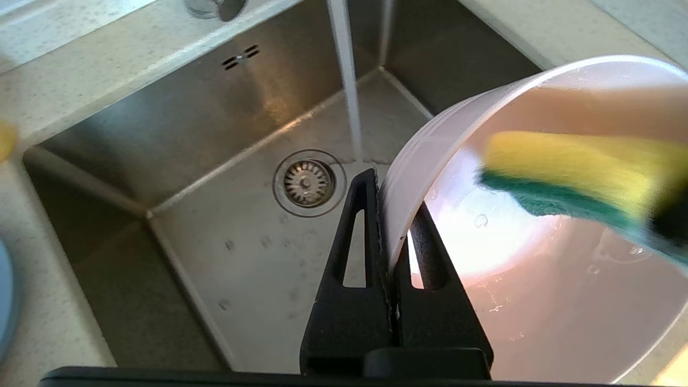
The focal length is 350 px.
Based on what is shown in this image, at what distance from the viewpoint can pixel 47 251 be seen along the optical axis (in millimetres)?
303

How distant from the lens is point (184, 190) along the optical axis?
53.7 centimetres

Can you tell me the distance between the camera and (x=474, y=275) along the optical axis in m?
0.176

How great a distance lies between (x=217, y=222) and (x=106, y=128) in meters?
0.199

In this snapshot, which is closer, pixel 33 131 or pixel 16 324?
pixel 16 324

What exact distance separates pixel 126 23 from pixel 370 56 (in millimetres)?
342

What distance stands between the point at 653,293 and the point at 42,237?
0.431 meters

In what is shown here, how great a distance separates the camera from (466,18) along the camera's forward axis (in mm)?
411

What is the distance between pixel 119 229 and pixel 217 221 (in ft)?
0.430

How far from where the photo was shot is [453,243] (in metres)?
0.169

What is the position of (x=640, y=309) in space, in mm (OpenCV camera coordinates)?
(125, 49, 146)

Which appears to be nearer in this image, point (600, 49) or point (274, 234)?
point (600, 49)

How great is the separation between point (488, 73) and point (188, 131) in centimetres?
39.0

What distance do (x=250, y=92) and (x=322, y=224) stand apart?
21.6 centimetres

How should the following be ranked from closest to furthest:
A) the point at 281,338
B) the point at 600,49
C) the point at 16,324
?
1. the point at 16,324
2. the point at 600,49
3. the point at 281,338

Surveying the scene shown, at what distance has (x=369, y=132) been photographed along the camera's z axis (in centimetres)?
58.0

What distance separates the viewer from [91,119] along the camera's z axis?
0.376 m

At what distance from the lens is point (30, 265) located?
298 millimetres

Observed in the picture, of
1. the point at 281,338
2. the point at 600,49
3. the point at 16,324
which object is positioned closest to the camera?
the point at 16,324

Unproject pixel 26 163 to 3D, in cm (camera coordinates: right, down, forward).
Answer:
(-32.4, -3.1, 35.5)

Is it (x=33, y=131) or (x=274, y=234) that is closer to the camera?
(x=33, y=131)

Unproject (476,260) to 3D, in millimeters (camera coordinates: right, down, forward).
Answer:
(66, 33, 174)

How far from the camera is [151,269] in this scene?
45.7 cm
